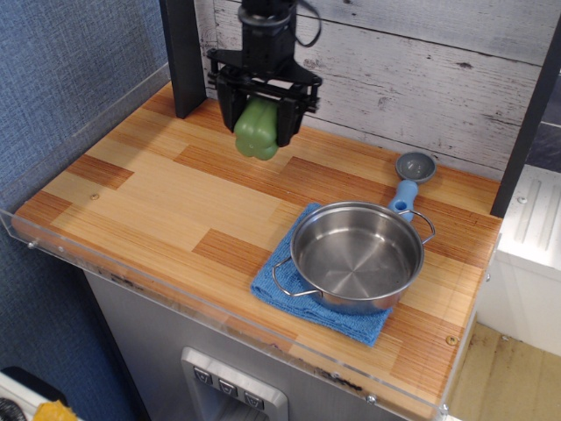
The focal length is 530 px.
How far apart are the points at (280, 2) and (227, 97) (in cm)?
9.7
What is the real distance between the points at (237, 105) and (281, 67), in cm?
5.9
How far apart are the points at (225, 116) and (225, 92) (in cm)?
2.5
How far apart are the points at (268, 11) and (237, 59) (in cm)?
6.2
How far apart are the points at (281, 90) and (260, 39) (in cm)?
5.1
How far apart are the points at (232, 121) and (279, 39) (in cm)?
9.2
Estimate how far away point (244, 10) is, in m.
0.399
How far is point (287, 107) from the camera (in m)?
0.437
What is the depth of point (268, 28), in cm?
39.5
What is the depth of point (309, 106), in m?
0.439
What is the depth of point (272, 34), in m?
0.403
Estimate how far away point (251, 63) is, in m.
0.428
